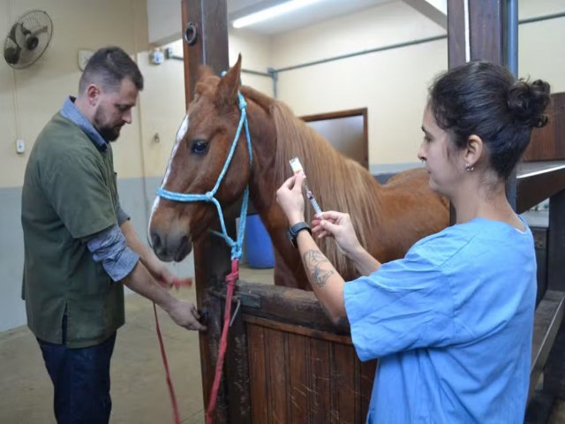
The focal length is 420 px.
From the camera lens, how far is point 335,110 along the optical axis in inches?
230

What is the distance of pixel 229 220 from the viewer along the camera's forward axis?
1.38 m

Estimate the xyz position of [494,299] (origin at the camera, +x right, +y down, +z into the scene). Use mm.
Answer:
(333, 136, 655)

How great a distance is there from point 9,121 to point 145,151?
1.35 meters

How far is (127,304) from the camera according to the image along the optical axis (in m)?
4.38

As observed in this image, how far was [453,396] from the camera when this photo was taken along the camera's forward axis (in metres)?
0.70

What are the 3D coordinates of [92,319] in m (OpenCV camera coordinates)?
(-0.61, 0.34, 1.34)

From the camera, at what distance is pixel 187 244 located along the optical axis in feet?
4.01

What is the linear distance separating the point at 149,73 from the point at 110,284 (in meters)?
3.94

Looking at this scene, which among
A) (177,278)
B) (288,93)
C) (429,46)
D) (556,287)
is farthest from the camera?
(288,93)

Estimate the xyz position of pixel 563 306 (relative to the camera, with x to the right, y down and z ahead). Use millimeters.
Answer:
(1438, 485, 2135)

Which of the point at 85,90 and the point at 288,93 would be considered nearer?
the point at 85,90

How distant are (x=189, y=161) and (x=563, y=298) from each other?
2051 millimetres

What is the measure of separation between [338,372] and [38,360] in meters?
2.92

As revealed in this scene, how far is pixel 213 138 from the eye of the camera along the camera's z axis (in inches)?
48.8

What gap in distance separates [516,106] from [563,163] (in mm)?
1817

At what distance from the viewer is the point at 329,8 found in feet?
17.6

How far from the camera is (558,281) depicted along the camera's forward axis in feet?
7.84

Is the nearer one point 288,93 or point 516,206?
point 516,206

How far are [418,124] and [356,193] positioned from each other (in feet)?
13.4

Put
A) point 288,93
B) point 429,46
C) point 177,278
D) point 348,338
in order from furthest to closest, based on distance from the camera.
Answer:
point 288,93 → point 429,46 → point 177,278 → point 348,338

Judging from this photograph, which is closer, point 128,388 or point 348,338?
point 348,338

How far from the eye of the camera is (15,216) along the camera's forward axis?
3768 mm
